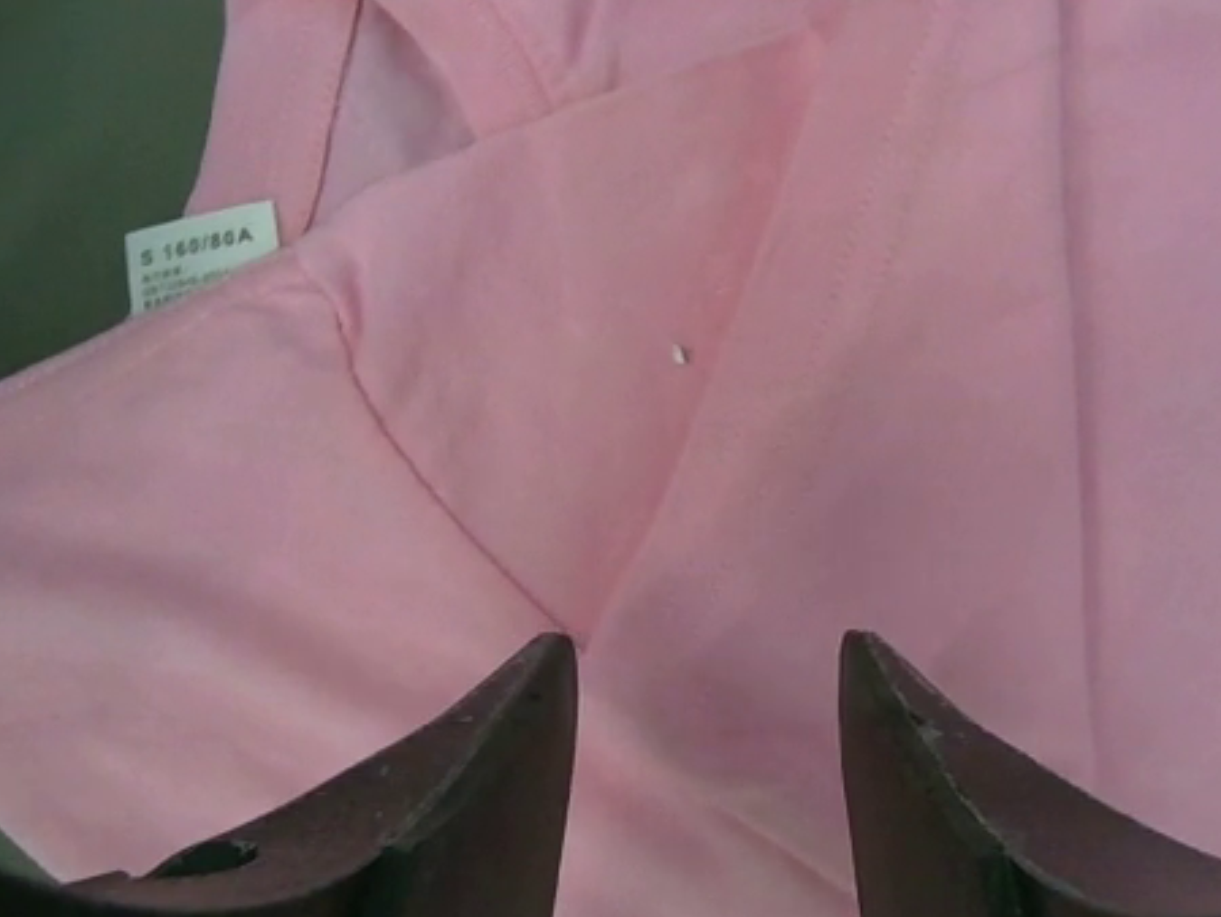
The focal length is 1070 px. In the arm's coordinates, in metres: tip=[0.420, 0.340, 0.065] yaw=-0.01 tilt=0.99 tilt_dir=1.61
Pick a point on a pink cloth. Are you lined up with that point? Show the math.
Pink cloth: pixel (1108, 229)
Spot straight below the gripper: (724, 657)
Error right in the image ≈ 0.069 m
Error up in the image ≈ 0.078 m
Image right, in the arm's axes = (cos(yaw), sin(yaw)) = (cos(-0.01), sin(-0.01)) = (1.000, -0.010)
Image up, in the arm's axes = (-sin(yaw), cos(yaw)) = (0.010, 1.000)
Move = error right × image right + error up × image up = 0.069 × (1.000, -0.010) + 0.078 × (0.010, 1.000) = (0.070, 0.077) m
New position = tip + move = (0.420, 0.340) + (0.070, 0.077) = (0.490, 0.417) m
Length of the move = √(0.070² + 0.077²) = 0.104 m
Lined up (within 0.02 m)? 0.104 ≥ 0.02, so no
